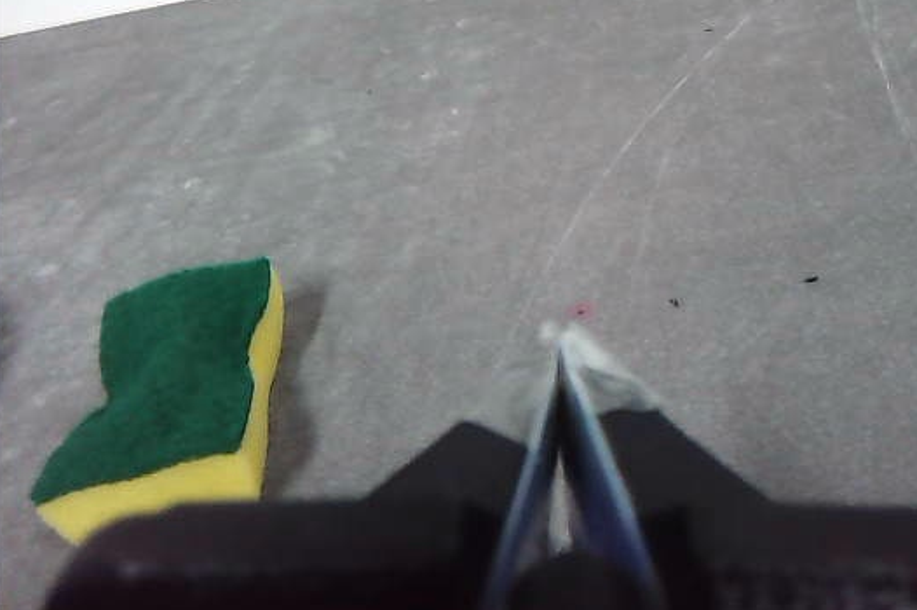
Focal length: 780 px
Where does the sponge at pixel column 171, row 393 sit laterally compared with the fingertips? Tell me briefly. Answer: Estimate: 13.1 centimetres left.
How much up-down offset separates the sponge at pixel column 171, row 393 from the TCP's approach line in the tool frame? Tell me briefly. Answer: Around 8.6 centimetres down, I think.
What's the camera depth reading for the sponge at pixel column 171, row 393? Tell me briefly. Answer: 26.7 centimetres from the camera.
